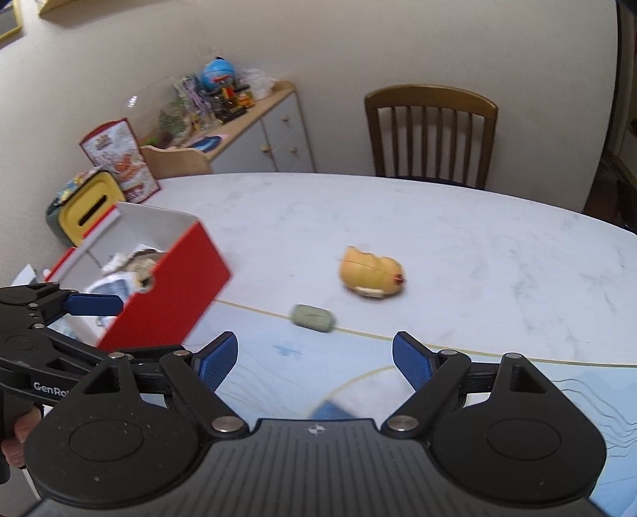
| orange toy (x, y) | column 372, row 273 |
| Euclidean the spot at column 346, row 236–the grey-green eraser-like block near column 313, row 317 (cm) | 14 |
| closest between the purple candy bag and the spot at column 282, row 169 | No purple candy bag in view |
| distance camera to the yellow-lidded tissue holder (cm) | 50 |
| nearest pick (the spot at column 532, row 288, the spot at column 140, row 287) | spot at column 532, row 288 |
